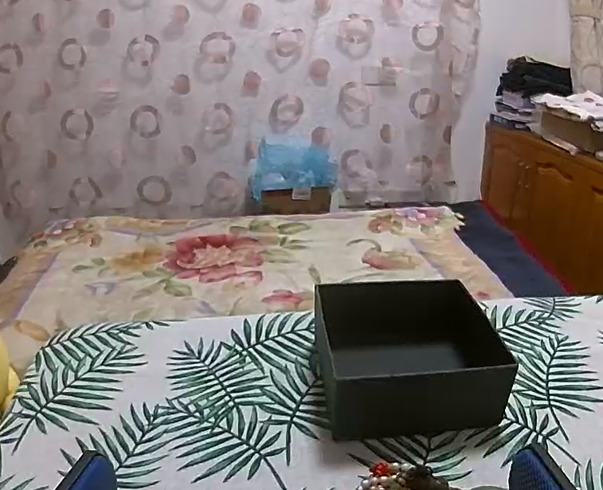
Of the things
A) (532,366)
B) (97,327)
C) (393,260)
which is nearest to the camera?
(532,366)

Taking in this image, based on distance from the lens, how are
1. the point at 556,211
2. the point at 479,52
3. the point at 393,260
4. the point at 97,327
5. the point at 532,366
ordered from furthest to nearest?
1. the point at 479,52
2. the point at 556,211
3. the point at 393,260
4. the point at 97,327
5. the point at 532,366

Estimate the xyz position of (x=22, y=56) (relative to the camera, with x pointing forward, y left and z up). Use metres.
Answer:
(1.812, 1.222, 0.878)

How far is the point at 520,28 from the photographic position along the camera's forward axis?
211.5 cm

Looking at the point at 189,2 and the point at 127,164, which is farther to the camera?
the point at 127,164

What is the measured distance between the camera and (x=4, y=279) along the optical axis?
112.3 cm

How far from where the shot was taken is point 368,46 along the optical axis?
6.836 ft

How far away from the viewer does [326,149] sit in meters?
2.23

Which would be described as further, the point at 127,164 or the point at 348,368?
the point at 127,164

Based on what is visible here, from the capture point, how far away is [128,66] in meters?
1.94

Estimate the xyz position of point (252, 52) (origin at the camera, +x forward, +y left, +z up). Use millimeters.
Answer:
(2036, 213, 848)

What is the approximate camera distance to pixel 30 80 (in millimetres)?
1857

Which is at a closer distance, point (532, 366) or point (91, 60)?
point (532, 366)

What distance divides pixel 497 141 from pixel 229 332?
214.1 centimetres

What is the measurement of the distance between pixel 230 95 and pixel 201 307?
1317 mm

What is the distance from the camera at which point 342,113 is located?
7.177 ft

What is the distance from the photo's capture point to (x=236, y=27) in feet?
6.50

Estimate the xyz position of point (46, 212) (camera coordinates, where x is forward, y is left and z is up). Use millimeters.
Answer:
(2080, 1189, 185)

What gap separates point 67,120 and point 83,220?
81.3cm

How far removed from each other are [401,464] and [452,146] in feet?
7.36

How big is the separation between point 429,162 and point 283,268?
4.319 feet

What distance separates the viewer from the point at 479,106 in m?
2.26

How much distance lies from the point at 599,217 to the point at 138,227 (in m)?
1.58
